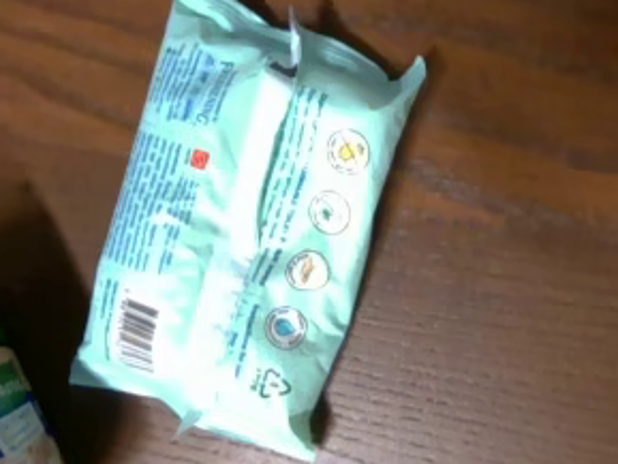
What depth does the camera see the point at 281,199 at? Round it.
about 0.21m
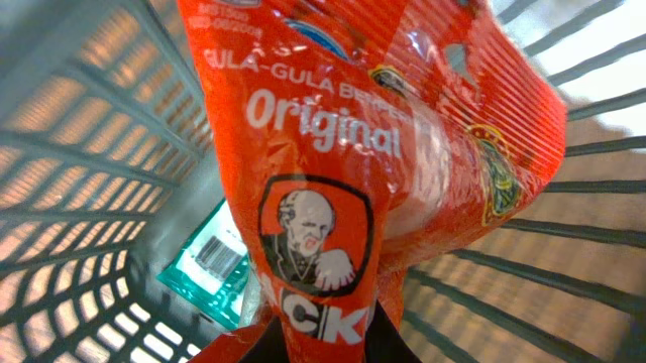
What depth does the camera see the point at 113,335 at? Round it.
about 0.25m
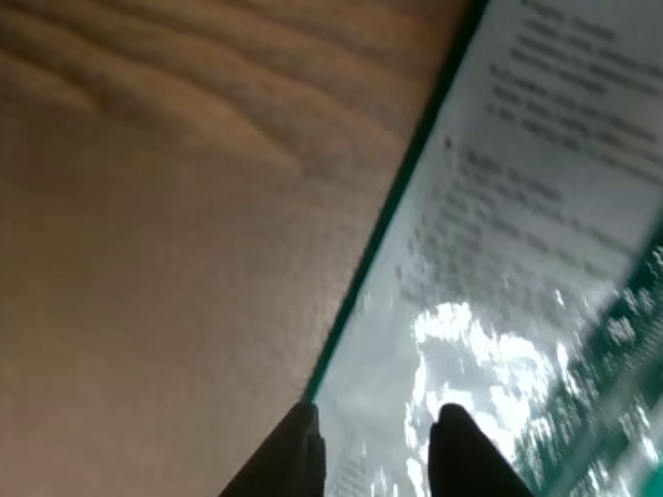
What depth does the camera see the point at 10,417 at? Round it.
about 0.20m
